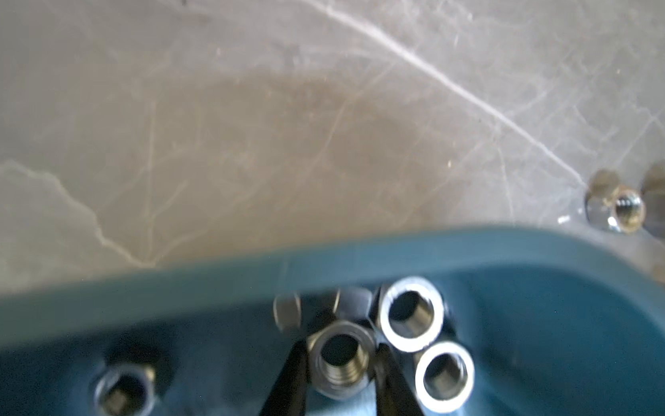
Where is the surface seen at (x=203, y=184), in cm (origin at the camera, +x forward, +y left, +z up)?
(9.7, 4.7, 0.8)

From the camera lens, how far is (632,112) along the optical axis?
0.405ft

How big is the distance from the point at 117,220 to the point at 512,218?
6.06 inches

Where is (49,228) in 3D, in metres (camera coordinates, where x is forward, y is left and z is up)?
(0.091, 0.095, -0.006)

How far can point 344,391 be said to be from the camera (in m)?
0.087

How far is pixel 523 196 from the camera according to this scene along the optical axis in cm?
11.5

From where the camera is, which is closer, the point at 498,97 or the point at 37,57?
the point at 37,57

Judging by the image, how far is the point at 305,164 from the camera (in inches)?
4.03

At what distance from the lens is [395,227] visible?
10.7 centimetres

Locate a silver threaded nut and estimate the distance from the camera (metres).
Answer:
(340, 363), 0.093 metres

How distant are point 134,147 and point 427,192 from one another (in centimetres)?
11.0

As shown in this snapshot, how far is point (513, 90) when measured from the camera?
0.376 ft

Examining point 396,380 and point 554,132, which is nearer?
point 396,380

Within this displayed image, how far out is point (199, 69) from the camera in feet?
0.318

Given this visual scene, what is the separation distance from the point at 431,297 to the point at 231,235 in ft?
0.246

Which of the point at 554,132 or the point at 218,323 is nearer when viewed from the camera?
the point at 218,323

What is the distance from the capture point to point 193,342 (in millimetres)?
93

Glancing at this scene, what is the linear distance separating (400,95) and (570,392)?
0.103m
